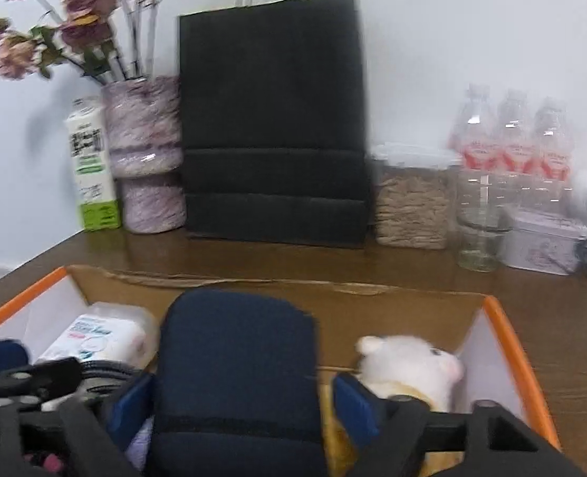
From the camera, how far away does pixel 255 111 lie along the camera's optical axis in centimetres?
48.7

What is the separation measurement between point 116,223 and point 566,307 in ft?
2.174

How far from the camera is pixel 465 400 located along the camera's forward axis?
212mm

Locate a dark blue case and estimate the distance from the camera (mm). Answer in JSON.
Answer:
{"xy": [236, 379], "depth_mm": 121}

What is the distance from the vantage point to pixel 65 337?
0.775ft

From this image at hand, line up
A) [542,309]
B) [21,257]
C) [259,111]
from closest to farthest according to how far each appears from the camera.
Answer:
[542,309], [259,111], [21,257]

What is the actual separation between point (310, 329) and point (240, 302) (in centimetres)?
2.8

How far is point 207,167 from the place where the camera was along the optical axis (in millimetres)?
525

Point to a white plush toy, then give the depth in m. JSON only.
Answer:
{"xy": [407, 363], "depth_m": 0.204}

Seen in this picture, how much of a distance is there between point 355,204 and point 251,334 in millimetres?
372

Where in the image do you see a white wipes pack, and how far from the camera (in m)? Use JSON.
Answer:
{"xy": [96, 337], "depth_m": 0.238}

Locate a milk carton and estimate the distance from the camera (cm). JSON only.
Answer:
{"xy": [91, 168], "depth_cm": 58.3}

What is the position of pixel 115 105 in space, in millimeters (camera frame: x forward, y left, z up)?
(509, 251, 201)

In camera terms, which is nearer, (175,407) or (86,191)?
(175,407)

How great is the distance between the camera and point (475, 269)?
1.456 ft

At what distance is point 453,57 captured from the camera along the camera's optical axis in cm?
50.0

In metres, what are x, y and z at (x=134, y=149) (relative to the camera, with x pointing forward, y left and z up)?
(0.526, 0.226, 0.134)

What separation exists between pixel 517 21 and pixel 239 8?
0.404m

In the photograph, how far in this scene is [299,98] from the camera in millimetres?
467

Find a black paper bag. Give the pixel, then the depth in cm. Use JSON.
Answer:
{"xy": [275, 115], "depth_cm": 48.2}

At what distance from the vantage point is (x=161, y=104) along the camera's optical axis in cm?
51.9

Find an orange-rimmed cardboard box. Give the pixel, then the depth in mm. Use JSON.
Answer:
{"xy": [510, 337], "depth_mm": 188}

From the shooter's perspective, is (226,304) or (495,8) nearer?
(226,304)
